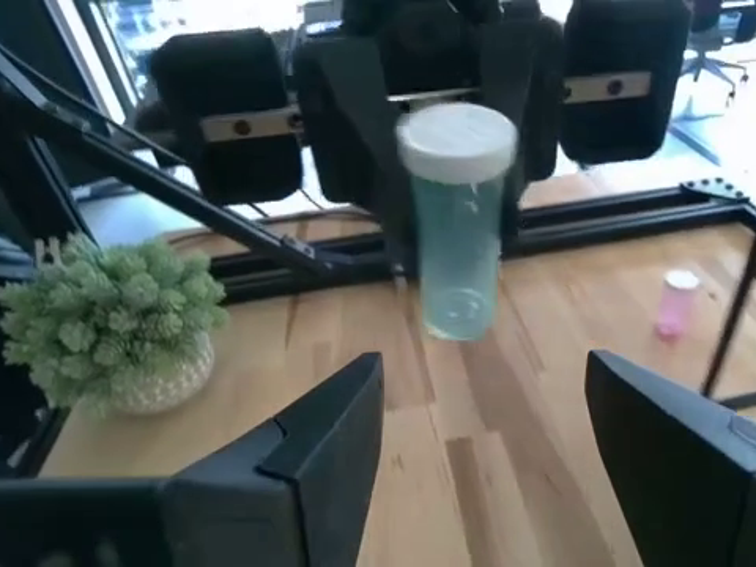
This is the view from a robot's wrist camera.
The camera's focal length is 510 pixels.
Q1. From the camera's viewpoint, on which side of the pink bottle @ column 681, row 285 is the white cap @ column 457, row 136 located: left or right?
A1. left

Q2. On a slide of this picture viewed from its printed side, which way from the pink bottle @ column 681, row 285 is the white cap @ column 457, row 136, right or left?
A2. left

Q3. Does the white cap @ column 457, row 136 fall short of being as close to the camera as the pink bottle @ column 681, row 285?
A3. no

